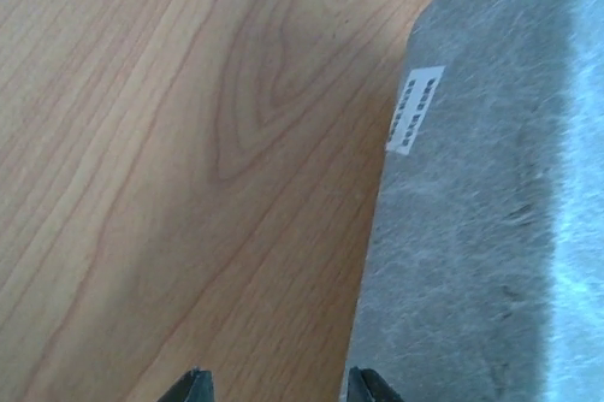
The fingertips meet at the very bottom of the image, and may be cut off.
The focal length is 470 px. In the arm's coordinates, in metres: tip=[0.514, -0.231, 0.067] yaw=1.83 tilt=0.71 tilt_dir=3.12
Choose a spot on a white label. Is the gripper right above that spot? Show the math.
White label: at (424, 81)
Spot straight below the gripper: (242, 381)
Offset right in the image ≈ 0.045 m
Offset up in the image ≈ 0.085 m
Image right, in the arm's axes = (cos(yaw), sin(yaw)) = (cos(1.83), sin(1.83)) = (-0.256, 0.967)
Image up, in the arm's axes = (-sin(yaw), cos(yaw)) = (-0.967, -0.256)
Move = offset right · image right + offset up · image up = 0.045 · (-0.256, 0.967) + 0.085 · (-0.967, -0.256) = (-0.094, 0.022) m
Target = tip + move = (0.514, -0.231) + (-0.094, 0.022) = (0.420, -0.209) m
Distance to move = √((-0.094)² + 0.022²) = 0.097 m
Lined up (within 0.02 m)? 0.097 ≥ 0.02, so no
